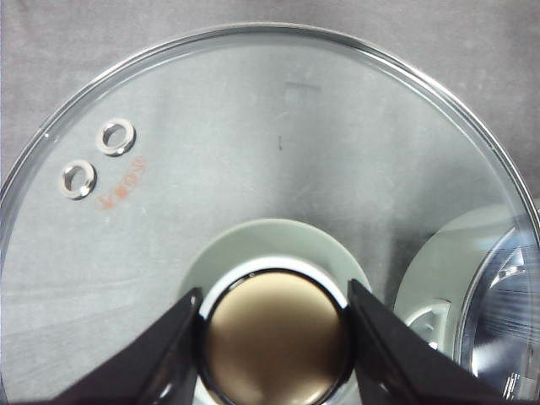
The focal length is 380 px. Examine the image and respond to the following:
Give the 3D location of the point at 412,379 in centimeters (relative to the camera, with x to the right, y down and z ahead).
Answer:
(2.6, 3.5, 7.6)

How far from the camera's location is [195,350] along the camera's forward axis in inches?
4.18

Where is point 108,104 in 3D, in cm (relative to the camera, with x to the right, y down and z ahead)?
(-7.2, -4.1, 16.1)

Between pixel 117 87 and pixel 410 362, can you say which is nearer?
pixel 410 362

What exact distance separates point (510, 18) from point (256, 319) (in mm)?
493

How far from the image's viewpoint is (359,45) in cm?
16.1

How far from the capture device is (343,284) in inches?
5.66

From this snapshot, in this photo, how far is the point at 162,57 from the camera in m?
0.158

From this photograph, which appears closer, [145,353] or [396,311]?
[145,353]

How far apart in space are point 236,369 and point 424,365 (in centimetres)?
4.8

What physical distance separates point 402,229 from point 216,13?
12.23 inches

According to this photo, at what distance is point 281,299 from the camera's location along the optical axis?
107 mm

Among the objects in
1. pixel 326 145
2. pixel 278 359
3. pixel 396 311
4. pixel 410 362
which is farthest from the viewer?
pixel 326 145

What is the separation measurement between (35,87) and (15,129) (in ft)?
0.162

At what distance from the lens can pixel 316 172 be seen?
0.406 m

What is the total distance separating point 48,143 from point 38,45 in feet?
1.112

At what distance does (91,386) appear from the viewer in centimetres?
7.2

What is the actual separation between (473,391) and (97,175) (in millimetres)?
274

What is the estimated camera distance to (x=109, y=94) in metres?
0.161

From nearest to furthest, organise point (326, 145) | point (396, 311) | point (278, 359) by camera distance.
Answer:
point (278, 359) → point (396, 311) → point (326, 145)

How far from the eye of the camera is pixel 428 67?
0.425 metres

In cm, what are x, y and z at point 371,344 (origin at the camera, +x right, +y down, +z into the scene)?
(2.3, 3.6, 9.7)

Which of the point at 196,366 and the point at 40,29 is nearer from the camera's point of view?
the point at 196,366
